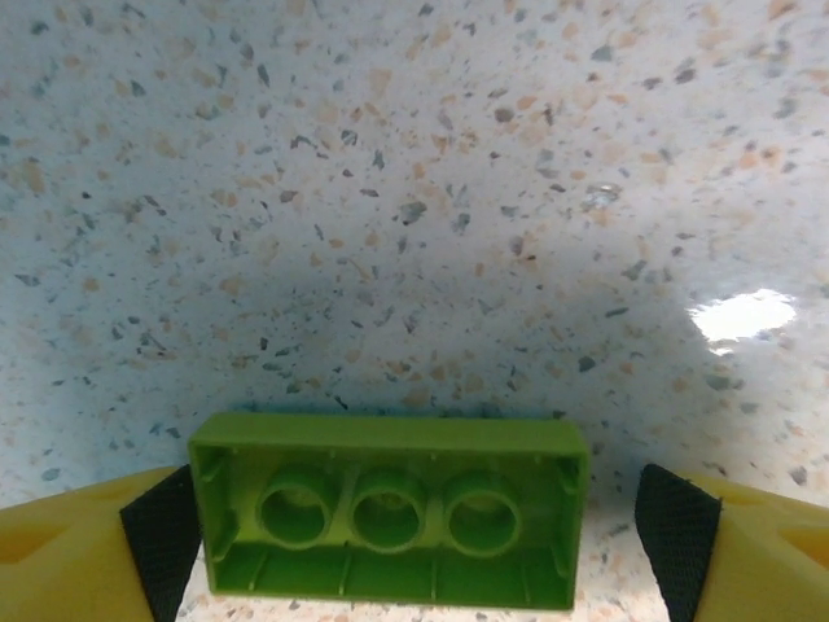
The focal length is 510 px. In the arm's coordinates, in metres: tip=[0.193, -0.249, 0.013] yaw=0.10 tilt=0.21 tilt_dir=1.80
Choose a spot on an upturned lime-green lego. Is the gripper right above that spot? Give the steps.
Upturned lime-green lego: at (386, 525)
Going straight down, the gripper lands at: (421, 495)
Offset right in the image ≈ -0.005 m
Offset up in the image ≈ -0.001 m
Image right, in the arm's axes = (cos(yaw), sin(yaw)) = (cos(0.10), sin(0.10)) = (0.995, 0.100)
Image up, in the arm's axes = (-sin(yaw), cos(yaw)) = (-0.100, 0.995)
Move = offset right · image right + offset up · image up = -0.005 · (0.995, 0.100) + (-0.001) · (-0.100, 0.995) = (-0.005, -0.001) m
New position = tip + move = (0.193, -0.249) + (-0.005, -0.001) = (0.188, -0.250) m
Distance to move = √((-0.005)² + (-0.001)²) = 0.005 m
Lined up (within 0.02 m)? 0.005 < 0.02, so yes
